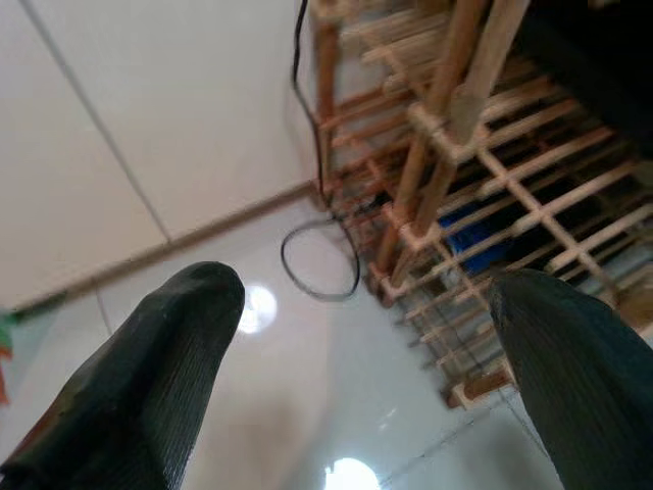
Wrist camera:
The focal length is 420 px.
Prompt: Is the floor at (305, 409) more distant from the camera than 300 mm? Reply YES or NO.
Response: YES

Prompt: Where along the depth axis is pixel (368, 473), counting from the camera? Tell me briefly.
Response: The distance between the lens and pixel (368, 473) is 691 mm.

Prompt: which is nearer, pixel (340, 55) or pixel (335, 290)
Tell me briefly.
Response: Of pixel (335, 290) and pixel (340, 55), the one nearer the lens is pixel (340, 55).

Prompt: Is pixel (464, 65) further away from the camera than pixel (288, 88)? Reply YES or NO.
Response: NO

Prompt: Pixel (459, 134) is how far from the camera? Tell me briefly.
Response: Along the camera's viewing axis, pixel (459, 134) is 394 mm out.

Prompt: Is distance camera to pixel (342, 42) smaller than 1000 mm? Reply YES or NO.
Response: YES

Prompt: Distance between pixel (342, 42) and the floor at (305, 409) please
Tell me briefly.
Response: Measured point to point, pixel (342, 42) and the floor at (305, 409) are 598 mm apart.

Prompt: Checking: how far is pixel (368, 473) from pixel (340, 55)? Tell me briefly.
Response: The segment joining pixel (368, 473) and pixel (340, 55) has a length of 658 mm.

